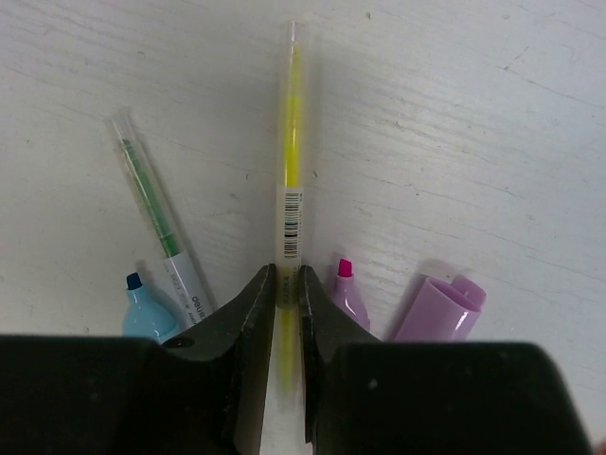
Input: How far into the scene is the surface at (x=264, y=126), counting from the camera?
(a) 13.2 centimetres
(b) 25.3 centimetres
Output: a
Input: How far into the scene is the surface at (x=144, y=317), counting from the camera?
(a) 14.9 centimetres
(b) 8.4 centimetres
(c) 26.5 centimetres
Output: a
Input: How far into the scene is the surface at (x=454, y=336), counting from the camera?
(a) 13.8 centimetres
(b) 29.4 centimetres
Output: a
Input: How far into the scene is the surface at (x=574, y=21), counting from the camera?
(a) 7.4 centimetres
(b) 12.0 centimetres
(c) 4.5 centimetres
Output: b
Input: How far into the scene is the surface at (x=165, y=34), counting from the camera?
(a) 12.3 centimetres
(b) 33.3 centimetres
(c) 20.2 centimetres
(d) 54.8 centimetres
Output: a
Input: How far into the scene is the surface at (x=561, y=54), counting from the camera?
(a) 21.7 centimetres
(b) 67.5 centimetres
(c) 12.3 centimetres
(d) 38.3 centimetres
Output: c
